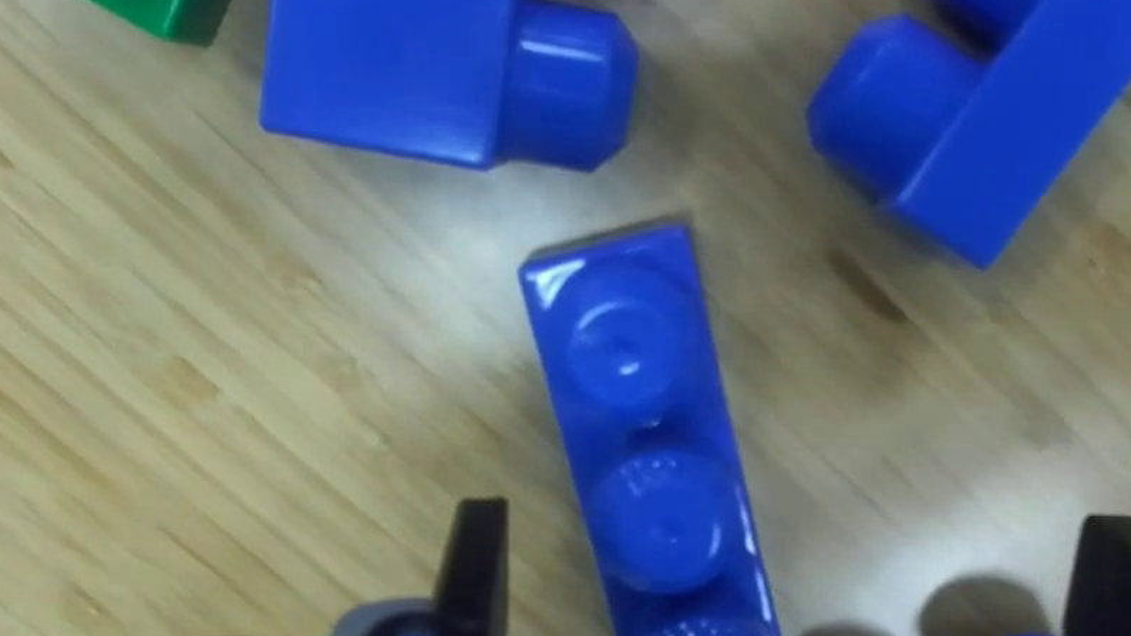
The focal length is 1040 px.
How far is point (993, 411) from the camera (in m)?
0.206
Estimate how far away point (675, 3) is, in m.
0.188
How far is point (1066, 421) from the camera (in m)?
0.207
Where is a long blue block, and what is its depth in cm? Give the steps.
Location: (670, 515)
Edges: (587, 526), (745, 490)
Size in the image = √((745 - 587)² + (526 - 490)²) = 162 px
Physical size ≈ 2.8 cm
Depth = focal length · physical size / size in the image = 1040 · 2.8 / 162 = 18.0 cm
